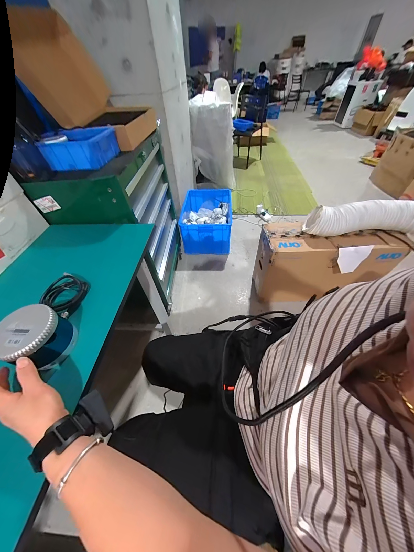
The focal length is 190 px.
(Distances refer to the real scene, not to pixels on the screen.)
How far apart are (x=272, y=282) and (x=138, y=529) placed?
1081 millimetres

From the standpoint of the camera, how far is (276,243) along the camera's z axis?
0.983 m

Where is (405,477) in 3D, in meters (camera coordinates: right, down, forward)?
(0.129, 0.131, 0.120)

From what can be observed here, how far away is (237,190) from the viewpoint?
2.376 metres

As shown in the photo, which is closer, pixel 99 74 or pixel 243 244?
pixel 99 74

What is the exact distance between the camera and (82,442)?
0.818 feet

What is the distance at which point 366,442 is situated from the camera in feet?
0.473

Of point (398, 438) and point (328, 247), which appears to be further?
point (328, 247)

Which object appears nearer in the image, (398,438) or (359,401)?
(398,438)

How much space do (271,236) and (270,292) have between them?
0.377 meters

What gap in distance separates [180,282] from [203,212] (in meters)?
0.842

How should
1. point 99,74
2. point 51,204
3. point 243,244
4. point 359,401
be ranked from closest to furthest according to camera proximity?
point 359,401
point 51,204
point 99,74
point 243,244

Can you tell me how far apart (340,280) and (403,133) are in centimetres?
190.4

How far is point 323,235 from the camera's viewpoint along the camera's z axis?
975 millimetres

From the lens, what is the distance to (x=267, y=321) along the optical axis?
0.437 meters

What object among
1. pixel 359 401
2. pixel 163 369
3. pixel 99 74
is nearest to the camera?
pixel 359 401

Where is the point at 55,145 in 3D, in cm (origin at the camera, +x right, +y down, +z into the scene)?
(-48.4, -41.6, 59.0)

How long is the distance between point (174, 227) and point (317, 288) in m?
1.080

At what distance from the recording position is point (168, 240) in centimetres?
140.0

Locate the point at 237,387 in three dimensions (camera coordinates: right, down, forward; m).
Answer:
(0.064, 0.232, 0.385)

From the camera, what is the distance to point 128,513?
0.656 feet

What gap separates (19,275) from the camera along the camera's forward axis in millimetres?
551

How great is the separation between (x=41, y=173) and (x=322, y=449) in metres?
0.889
